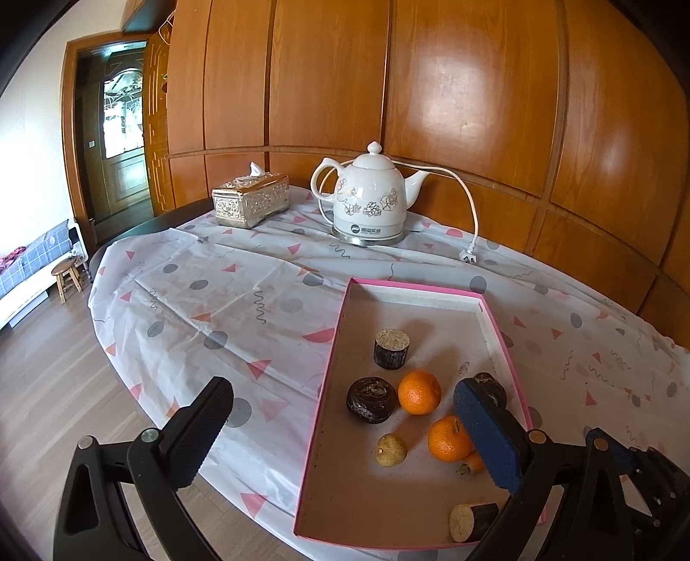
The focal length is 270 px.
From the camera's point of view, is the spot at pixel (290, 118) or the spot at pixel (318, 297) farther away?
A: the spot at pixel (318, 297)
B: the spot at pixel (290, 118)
B
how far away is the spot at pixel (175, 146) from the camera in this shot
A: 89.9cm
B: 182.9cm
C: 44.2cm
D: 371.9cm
A
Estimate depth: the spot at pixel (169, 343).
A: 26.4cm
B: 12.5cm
A
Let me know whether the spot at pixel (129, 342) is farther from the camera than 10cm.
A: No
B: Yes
B
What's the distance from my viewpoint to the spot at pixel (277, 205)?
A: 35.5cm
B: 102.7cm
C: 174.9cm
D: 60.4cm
D
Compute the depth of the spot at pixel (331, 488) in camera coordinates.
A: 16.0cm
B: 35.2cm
A
